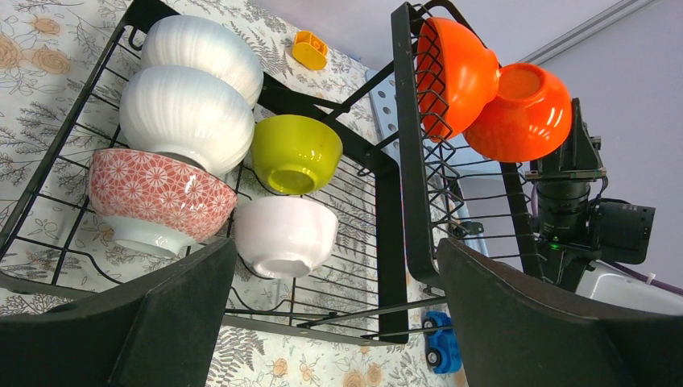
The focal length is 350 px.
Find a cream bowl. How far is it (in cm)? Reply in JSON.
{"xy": [285, 226], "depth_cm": 32.2}
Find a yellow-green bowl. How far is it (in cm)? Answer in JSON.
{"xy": [297, 149], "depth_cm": 37.2}
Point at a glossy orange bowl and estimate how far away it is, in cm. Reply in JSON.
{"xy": [520, 128], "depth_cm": 33.9}
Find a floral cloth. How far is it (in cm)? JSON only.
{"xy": [55, 31], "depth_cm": 33.8}
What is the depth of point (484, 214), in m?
0.902
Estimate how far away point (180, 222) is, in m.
0.258
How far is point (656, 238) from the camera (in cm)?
67.1
